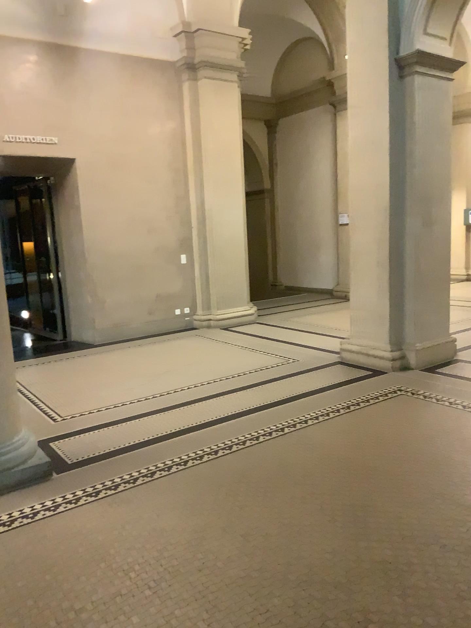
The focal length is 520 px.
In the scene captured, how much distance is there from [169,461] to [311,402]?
1.52 meters

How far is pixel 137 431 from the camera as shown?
4.14 meters

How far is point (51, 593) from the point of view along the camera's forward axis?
231cm

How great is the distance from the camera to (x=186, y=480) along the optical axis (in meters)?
3.28

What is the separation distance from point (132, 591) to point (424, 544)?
54.3 inches

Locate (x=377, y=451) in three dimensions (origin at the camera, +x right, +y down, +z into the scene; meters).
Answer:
(0.98, 0.99, 3.57)

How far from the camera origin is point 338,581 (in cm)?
229

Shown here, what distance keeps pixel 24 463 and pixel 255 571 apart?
178 cm

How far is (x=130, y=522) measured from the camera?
2.83 meters

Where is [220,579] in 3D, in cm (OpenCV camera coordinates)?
(-6, 122, 234)

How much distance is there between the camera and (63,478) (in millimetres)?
3404

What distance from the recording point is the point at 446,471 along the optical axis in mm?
3217

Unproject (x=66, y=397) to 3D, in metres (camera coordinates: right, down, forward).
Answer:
(-1.56, 0.84, 4.85)

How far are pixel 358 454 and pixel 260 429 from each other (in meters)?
0.82

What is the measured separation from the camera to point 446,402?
4.34 metres

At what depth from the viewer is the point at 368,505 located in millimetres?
2881
